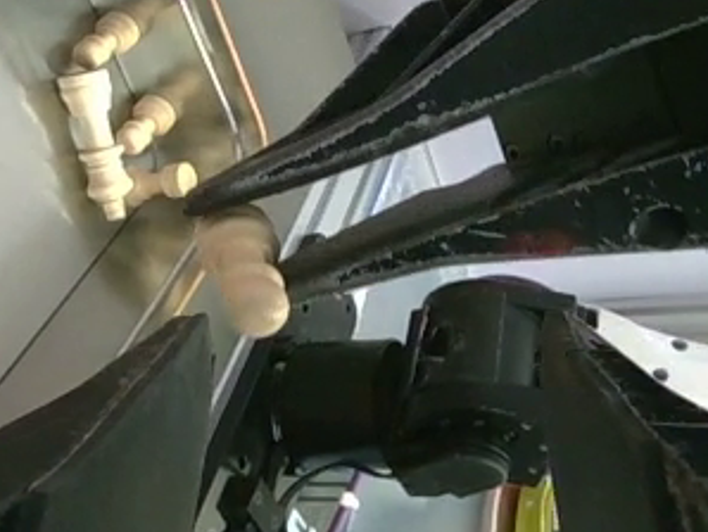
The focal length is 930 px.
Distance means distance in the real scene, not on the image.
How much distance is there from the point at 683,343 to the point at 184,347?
33.1cm

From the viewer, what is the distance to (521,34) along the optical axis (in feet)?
0.50

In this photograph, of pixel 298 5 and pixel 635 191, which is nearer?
pixel 635 191

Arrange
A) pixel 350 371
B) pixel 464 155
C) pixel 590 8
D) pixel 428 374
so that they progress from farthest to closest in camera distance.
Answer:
pixel 464 155, pixel 350 371, pixel 428 374, pixel 590 8

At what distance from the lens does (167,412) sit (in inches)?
4.56

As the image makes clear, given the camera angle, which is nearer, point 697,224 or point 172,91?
point 697,224

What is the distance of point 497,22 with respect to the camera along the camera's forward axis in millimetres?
154

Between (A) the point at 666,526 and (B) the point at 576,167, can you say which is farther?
(B) the point at 576,167

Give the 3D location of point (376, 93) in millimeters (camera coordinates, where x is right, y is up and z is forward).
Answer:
(5, 37, 196)

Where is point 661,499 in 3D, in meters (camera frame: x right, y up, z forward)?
(0.027, -0.020, 0.081)

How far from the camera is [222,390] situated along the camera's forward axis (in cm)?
43.0

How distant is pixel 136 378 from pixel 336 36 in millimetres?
498

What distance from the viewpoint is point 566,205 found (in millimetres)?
161

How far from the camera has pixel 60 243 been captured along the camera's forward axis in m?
0.33

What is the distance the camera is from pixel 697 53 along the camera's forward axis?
0.531ft

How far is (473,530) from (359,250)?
2.154ft

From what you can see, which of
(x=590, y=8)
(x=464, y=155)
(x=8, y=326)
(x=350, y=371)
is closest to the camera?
(x=590, y=8)

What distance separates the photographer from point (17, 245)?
1.026 feet

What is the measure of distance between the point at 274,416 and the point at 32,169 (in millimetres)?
178

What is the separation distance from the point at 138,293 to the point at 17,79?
0.10 m

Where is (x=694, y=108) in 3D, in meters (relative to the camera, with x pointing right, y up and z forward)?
(0.062, 0.029, 0.166)

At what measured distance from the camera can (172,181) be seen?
347 millimetres
